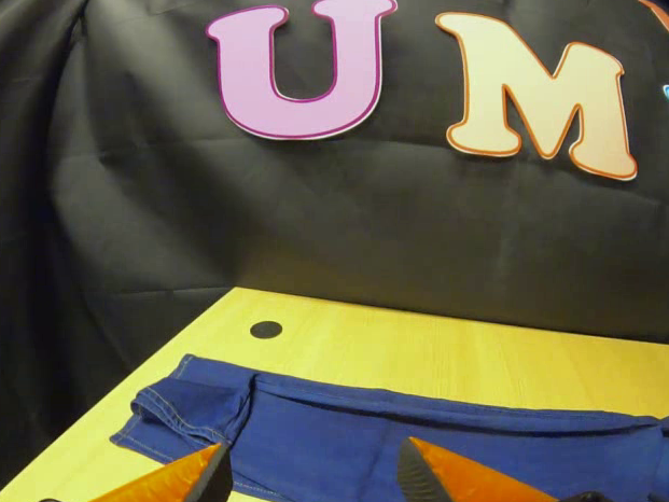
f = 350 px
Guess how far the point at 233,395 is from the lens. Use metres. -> 0.376 metres
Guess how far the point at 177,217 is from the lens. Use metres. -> 0.644 metres
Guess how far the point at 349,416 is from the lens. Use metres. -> 0.356 metres
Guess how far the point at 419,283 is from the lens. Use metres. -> 0.596 metres
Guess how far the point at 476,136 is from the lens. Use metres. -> 0.458 metres
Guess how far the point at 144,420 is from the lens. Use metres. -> 0.325 metres
